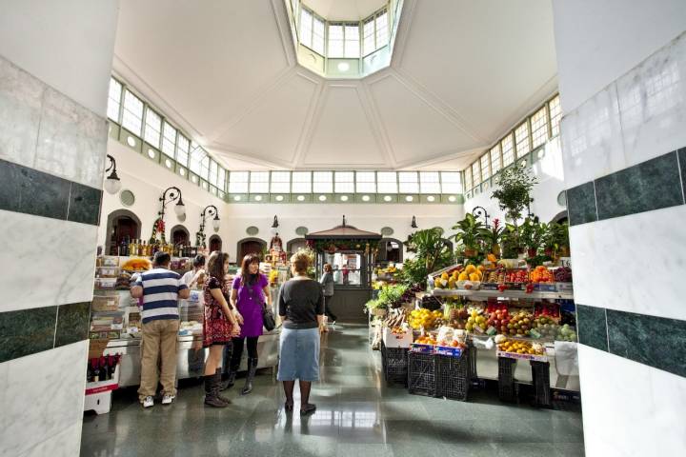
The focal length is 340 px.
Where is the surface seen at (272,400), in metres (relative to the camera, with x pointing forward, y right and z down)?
(3.66, -0.76, 1.86)

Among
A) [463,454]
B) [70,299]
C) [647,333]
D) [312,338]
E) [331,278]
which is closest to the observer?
[647,333]

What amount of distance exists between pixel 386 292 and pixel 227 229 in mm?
11270

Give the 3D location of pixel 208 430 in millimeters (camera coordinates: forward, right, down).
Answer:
(2963, -1178, 1769)

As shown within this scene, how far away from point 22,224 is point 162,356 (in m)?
2.96

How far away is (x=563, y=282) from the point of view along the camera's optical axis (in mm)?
3713

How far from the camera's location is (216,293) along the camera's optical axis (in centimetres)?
355

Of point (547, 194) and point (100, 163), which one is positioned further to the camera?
point (547, 194)

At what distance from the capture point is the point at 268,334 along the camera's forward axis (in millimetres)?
4648

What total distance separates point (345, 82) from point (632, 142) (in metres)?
11.3

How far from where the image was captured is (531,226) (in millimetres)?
4668

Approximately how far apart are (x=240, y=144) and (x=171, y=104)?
10.5ft

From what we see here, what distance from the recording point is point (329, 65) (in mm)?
12047

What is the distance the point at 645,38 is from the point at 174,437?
3.79 meters

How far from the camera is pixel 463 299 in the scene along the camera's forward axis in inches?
185

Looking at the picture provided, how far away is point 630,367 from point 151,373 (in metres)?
3.92

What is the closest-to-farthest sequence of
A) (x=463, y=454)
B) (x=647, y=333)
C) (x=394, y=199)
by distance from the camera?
(x=647, y=333)
(x=463, y=454)
(x=394, y=199)

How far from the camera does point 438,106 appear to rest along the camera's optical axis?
1145cm

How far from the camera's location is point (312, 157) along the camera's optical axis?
14883 millimetres

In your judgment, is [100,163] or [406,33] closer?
[100,163]

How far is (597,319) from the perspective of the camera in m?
1.26

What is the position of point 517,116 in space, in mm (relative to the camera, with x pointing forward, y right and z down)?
(10875, 5607, -3590)

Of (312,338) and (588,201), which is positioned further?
(312,338)
